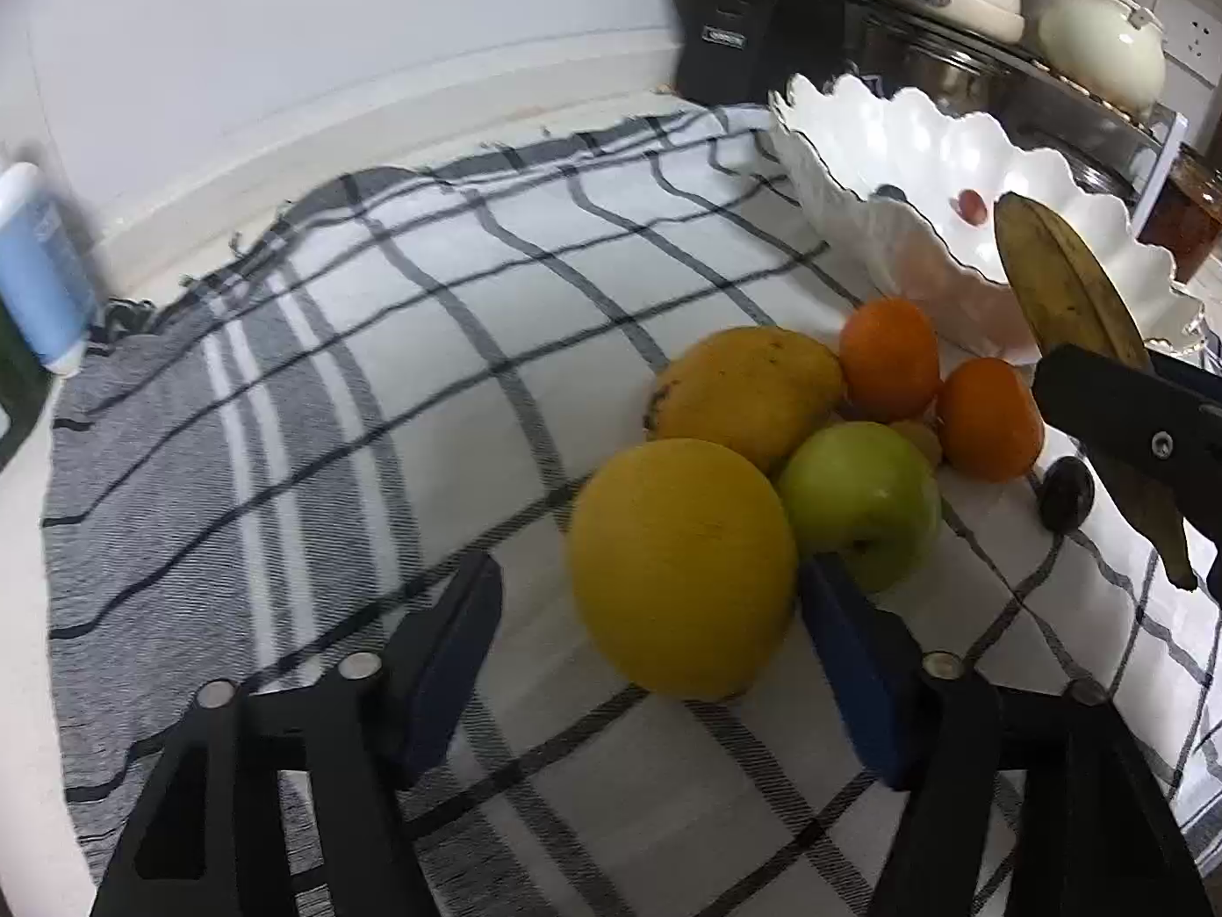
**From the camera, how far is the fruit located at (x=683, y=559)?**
10.1 cm

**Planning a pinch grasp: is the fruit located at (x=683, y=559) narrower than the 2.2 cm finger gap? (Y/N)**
N

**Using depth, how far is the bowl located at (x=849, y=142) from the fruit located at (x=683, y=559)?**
32.4 cm

